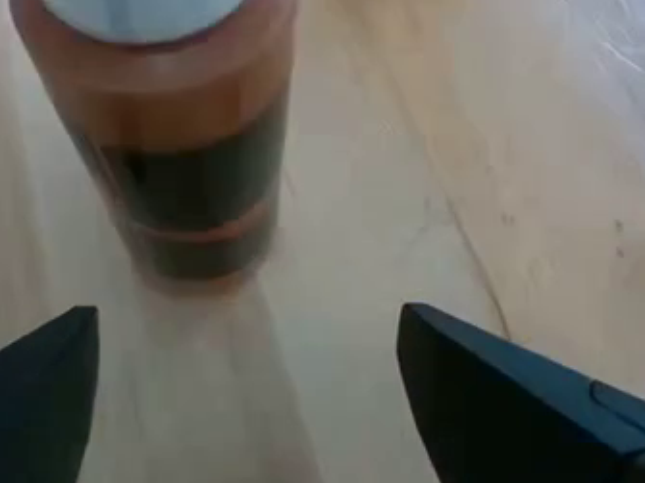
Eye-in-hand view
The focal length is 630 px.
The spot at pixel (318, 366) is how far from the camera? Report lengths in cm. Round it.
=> 13 cm.
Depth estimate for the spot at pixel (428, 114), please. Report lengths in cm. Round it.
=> 15 cm.
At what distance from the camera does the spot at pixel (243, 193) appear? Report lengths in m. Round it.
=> 0.09 m.
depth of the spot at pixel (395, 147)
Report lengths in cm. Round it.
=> 15 cm.
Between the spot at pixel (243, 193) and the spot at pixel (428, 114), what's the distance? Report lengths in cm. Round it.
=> 7 cm.
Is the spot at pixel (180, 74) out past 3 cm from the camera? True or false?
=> True.
